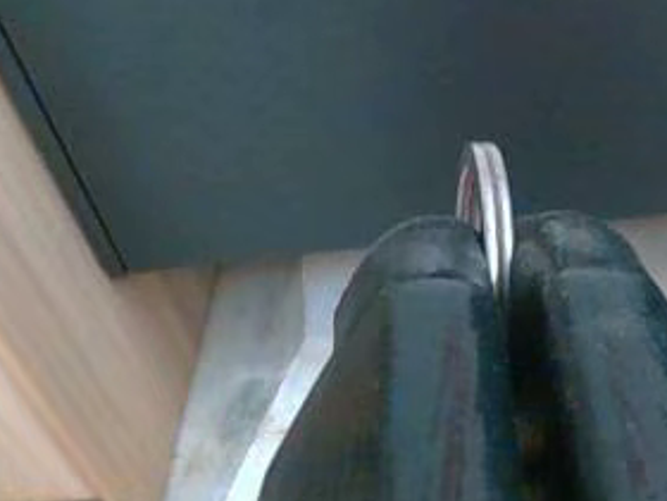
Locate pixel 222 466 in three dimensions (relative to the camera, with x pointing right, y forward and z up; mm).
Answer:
(-118, 1046, -233)

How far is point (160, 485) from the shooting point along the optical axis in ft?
3.366

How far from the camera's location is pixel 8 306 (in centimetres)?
80.5

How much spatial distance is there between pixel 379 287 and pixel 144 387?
0.973m

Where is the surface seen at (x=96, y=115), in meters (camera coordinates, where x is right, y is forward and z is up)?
(-0.198, 0.840, 0.113)

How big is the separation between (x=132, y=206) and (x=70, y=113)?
4.20 inches

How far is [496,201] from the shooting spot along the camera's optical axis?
90 millimetres

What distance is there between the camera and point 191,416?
1.110 m

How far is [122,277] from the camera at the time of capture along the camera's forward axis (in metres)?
0.964

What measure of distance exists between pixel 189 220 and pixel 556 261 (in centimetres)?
85.0

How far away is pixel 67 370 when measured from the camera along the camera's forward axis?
87.7cm

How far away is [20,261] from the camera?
0.831m

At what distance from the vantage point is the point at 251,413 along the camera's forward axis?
1090 mm

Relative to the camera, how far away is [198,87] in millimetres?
811

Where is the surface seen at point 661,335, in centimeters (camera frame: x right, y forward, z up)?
(2.3, 6.6, -0.6)
